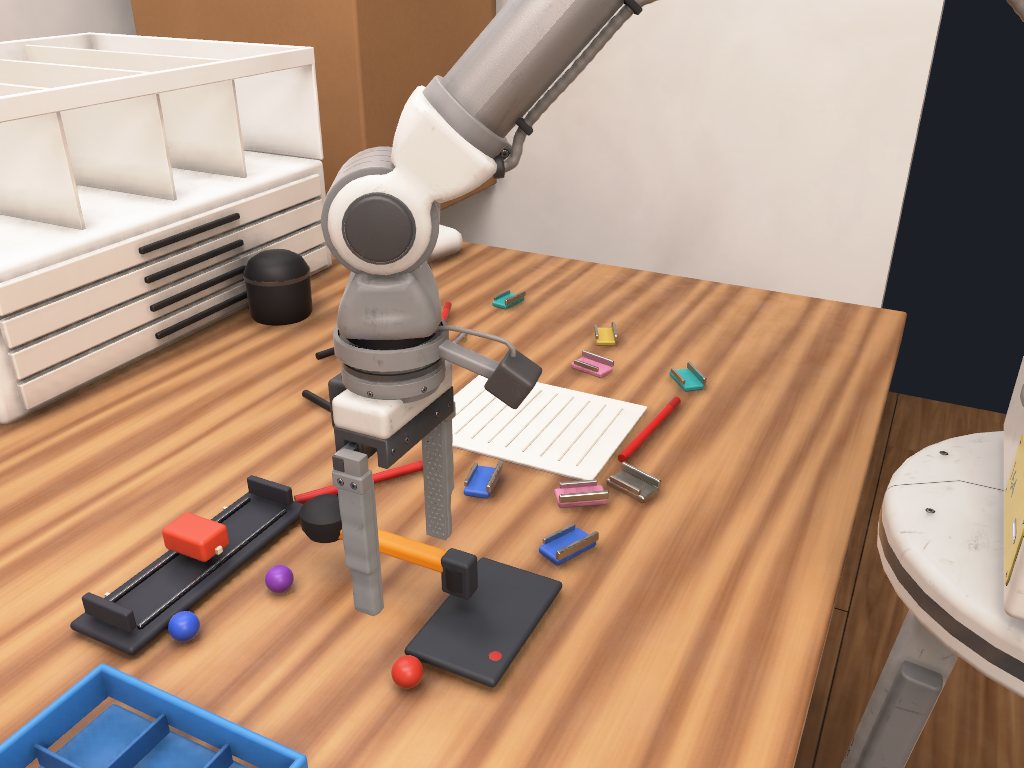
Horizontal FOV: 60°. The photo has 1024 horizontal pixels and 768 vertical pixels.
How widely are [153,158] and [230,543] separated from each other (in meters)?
0.631

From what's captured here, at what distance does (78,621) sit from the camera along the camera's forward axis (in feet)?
2.330

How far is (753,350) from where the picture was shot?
1.206 metres

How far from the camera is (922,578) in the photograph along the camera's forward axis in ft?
2.107

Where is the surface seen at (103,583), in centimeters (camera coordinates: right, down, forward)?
(-35.4, 17.3, 77.0)

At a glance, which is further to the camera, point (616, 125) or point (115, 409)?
point (616, 125)

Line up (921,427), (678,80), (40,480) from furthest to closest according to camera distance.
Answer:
(921,427) > (678,80) > (40,480)

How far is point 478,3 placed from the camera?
1942 millimetres

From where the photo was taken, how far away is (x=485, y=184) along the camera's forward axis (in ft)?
7.031

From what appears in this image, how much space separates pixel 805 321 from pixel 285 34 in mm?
1078

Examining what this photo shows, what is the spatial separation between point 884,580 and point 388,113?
143.4cm

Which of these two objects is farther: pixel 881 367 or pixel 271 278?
pixel 271 278

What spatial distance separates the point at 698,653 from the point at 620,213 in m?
1.520

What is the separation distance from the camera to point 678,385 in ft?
3.646

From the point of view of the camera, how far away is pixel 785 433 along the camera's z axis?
3.297ft

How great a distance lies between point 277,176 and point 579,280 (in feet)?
1.632

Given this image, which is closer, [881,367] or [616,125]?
[881,367]

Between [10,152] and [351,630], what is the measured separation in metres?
0.773

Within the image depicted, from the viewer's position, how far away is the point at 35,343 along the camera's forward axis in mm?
1014

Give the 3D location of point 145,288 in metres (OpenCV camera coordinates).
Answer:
(-0.470, -0.123, 1.139)

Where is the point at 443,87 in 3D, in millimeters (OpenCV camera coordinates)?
(-36, -154, 462)

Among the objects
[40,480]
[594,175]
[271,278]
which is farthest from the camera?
[594,175]

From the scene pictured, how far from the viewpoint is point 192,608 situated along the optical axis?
2.434 feet
